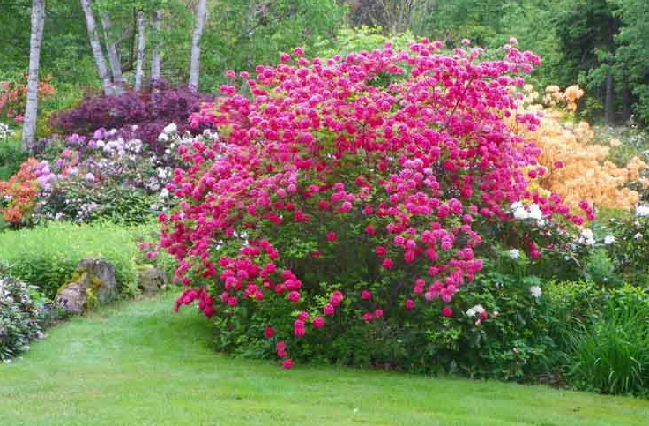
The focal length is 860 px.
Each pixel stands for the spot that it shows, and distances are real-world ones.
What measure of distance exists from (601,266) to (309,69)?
128 inches

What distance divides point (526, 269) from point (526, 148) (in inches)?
42.9

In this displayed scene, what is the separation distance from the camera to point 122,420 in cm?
509

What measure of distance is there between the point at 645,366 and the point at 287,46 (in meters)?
15.2

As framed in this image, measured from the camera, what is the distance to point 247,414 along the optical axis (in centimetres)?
528

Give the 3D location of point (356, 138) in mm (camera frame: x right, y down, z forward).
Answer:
(257, -599, 6864)

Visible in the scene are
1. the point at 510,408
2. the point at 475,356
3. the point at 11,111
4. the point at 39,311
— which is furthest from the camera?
the point at 11,111

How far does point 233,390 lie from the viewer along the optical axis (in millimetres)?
6035

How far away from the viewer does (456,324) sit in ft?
22.7

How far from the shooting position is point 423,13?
29.6 m

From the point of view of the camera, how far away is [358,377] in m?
6.66

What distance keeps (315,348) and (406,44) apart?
1254 cm

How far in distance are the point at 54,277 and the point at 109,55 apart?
10.5 meters

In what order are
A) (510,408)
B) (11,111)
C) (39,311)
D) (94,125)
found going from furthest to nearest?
(11,111)
(94,125)
(39,311)
(510,408)

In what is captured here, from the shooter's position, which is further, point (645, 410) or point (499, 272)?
point (499, 272)

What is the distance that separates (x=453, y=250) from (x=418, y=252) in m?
0.30

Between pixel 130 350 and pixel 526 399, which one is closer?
pixel 526 399

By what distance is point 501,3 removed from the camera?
36.4 meters

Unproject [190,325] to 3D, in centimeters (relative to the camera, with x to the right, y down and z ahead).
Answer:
(-133, 112, 857)

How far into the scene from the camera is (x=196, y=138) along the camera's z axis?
14920mm

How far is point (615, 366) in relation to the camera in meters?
6.67

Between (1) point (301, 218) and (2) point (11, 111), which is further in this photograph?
(2) point (11, 111)

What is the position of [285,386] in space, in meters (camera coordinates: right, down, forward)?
(-0.28, 1.26, 6.23)
